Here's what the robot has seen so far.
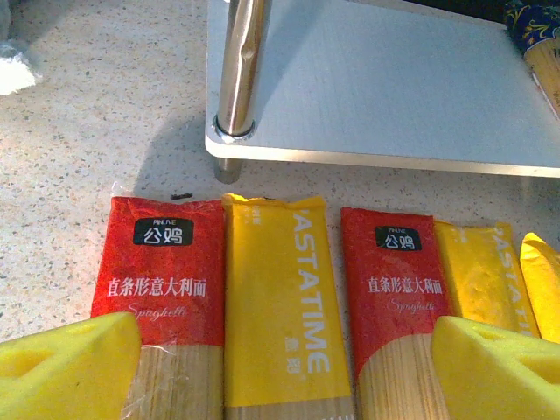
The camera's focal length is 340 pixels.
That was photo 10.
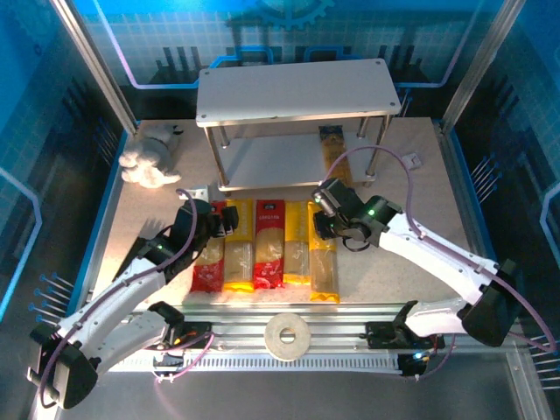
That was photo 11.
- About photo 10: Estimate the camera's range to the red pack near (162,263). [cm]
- 22.5 centimeters.
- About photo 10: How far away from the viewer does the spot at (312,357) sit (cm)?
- 22.4 centimeters.
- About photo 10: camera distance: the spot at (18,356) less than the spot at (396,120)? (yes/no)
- Yes.
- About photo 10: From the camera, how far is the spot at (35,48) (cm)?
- 31.9 centimeters.
